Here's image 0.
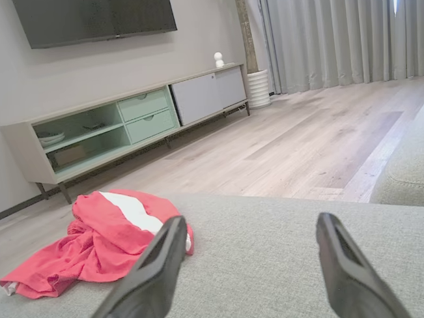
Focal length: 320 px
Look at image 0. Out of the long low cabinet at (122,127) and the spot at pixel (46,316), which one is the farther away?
The long low cabinet at (122,127) sits farther back.

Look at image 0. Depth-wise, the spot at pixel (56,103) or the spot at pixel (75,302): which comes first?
The nearer one is the spot at pixel (75,302).

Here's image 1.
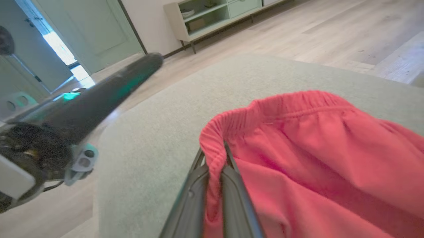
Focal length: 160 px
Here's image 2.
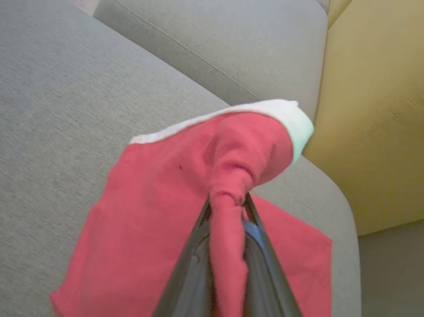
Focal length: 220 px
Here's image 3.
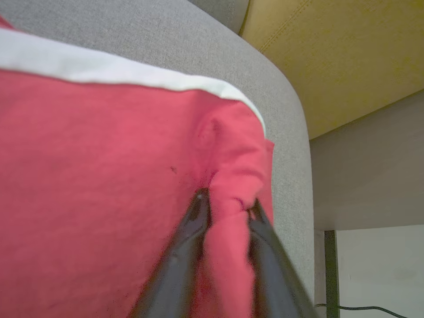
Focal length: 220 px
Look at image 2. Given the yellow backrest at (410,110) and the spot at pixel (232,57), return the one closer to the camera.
That's the yellow backrest at (410,110).

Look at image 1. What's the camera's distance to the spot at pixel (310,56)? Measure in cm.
109 centimeters or so.

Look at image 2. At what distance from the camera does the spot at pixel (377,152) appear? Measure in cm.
Roughly 40 centimeters.

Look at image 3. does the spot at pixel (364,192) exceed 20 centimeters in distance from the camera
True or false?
True.

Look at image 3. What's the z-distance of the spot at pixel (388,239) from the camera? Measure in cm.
57 centimeters from the camera.

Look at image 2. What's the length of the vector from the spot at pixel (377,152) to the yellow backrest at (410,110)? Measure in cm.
9 centimeters

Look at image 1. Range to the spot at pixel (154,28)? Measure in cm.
The spot at pixel (154,28) sits about 182 centimeters away.

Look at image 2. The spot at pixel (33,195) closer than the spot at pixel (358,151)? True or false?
True.

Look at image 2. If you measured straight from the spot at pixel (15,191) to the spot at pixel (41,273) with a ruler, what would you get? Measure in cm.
Estimated: 7 centimeters.

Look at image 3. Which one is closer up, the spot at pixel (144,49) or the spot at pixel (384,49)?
The spot at pixel (144,49), it seems.

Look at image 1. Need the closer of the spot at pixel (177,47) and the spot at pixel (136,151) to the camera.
The spot at pixel (136,151).

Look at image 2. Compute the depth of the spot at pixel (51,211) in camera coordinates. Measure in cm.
About 18 centimeters.

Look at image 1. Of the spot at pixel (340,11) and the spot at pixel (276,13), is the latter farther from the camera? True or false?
True.

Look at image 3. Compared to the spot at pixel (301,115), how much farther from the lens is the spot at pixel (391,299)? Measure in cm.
Around 21 centimeters deeper.

